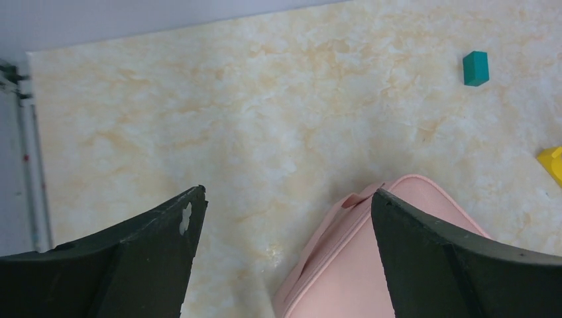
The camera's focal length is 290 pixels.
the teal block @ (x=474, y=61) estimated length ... 0.056 m
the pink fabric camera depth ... 0.303 m
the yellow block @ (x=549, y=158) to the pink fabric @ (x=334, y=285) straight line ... 0.423 m
